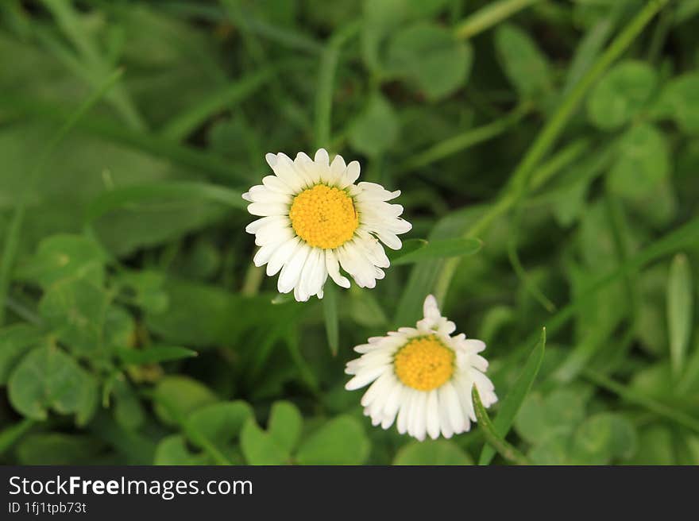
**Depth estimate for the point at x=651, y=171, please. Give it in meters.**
0.194 meters from the camera.

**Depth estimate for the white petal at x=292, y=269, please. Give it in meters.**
0.147 meters from the camera.

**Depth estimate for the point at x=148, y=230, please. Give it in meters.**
0.197 meters from the camera.

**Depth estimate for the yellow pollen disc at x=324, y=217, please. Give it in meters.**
0.146 meters from the camera.

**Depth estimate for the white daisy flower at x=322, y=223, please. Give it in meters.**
0.146 meters from the camera.

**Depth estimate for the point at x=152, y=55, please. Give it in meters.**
0.209 meters from the camera.

